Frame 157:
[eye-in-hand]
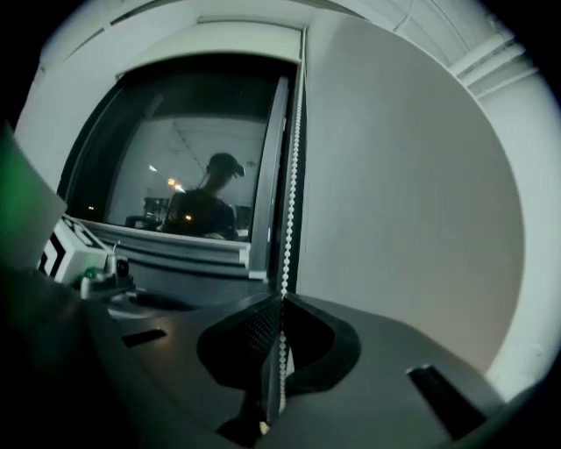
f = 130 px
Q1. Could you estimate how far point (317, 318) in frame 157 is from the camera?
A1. 0.069 m

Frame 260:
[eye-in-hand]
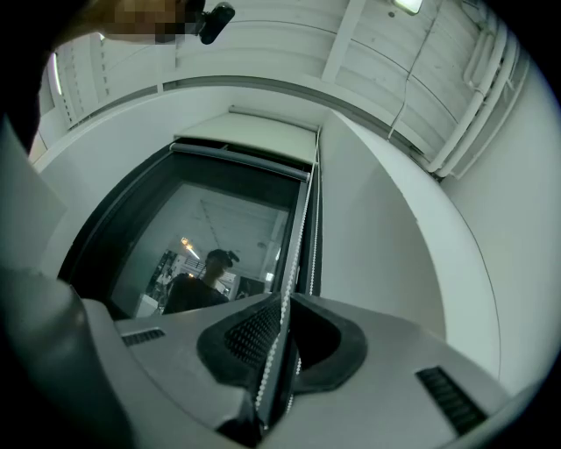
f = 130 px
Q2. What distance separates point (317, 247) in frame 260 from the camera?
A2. 0.341 m

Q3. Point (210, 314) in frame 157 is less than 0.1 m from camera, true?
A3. Yep

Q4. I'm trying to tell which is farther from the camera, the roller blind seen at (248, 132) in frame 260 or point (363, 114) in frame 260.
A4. Point (363, 114) in frame 260

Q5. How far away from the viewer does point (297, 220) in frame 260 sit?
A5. 0.424 m

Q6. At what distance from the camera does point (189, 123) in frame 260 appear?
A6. 0.530 m

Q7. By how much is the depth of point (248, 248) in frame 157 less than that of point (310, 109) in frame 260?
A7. 0.564 m

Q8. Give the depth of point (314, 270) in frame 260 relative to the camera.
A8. 0.302 m

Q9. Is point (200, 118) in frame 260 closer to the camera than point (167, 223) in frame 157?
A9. Nope

